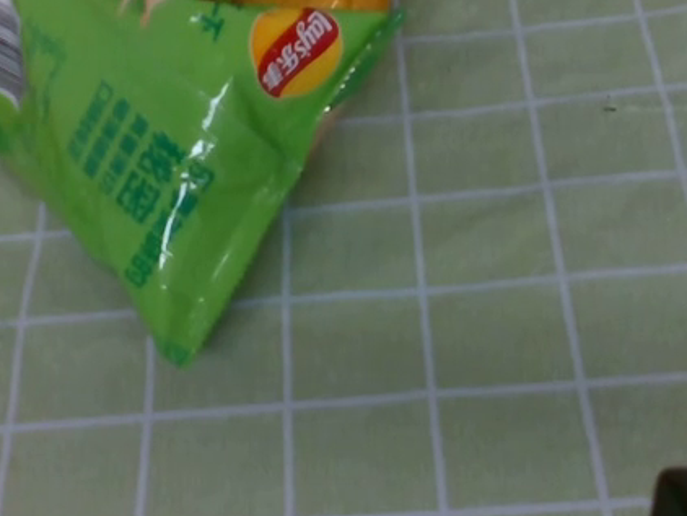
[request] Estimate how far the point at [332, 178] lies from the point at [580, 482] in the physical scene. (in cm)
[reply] 14.6 cm.
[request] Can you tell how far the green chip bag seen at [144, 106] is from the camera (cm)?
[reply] 32.4 cm.
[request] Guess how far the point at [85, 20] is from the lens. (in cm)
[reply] 34.0 cm.
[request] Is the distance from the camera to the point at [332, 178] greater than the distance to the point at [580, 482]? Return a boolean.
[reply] True
